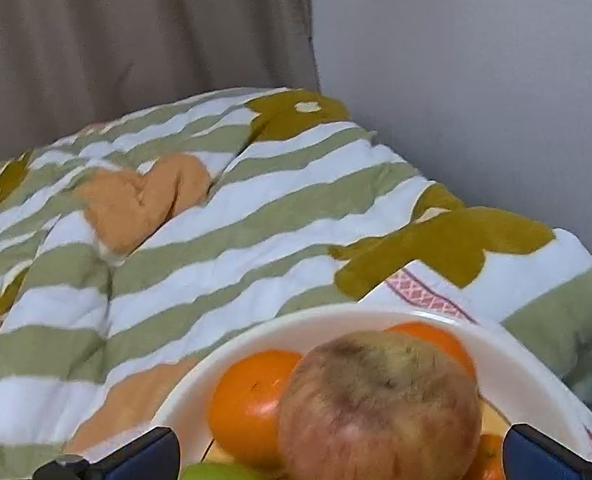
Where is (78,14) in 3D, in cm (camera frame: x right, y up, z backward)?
(-50.9, 53.8, -107.8)

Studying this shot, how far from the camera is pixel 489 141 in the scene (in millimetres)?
836

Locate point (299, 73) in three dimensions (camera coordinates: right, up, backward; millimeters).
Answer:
(2, 425, -1295)

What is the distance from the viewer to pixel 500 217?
1.673ft

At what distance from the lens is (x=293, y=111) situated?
1000 mm

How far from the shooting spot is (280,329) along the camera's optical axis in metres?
0.268

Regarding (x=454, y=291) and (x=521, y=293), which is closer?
(x=454, y=291)

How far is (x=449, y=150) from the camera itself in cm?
94.1

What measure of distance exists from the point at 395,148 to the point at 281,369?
939mm

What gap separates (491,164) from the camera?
0.852 m

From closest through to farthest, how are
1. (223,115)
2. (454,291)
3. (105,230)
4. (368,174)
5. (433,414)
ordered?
(433,414), (454,291), (105,230), (368,174), (223,115)

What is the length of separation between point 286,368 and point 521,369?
0.370 feet

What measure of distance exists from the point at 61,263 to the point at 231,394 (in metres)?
0.502

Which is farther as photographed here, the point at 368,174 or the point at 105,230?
the point at 368,174

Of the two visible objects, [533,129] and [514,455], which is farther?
[533,129]

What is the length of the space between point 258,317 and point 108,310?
0.762 feet

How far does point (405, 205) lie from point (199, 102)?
625mm

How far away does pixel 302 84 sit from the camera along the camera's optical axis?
4.274 feet

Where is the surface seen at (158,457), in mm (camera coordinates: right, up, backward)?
(-36, -55, -124)

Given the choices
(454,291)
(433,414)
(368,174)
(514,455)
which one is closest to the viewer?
(514,455)

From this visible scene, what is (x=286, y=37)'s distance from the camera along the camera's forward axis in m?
1.249

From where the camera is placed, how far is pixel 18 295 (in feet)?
1.987
